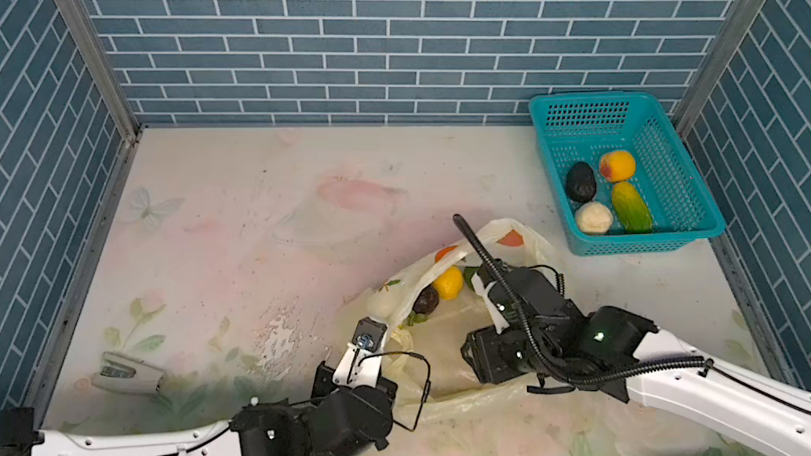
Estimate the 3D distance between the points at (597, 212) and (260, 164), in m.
0.660
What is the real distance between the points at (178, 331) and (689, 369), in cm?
74.7
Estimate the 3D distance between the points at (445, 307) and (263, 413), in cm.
42.4
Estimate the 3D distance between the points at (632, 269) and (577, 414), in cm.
29.1
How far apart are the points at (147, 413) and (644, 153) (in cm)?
101.0
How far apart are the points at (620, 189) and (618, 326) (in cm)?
56.6
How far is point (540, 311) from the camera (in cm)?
61.6
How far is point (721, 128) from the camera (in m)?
1.144
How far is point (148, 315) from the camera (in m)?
0.963
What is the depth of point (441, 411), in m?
0.738
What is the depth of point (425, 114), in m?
1.267
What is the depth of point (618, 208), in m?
1.075
